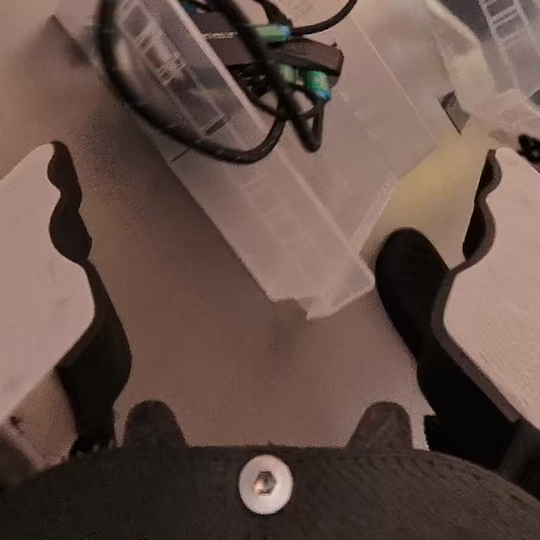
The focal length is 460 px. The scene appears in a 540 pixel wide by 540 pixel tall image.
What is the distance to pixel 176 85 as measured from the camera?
0.275m

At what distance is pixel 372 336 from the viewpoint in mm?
442

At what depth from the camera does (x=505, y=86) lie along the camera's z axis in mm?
383

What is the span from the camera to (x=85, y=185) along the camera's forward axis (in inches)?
11.24

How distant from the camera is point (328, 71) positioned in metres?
0.315

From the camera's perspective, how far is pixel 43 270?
0.084m

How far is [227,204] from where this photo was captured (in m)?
0.326

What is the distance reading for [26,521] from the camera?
55 mm

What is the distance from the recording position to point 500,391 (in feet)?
0.221
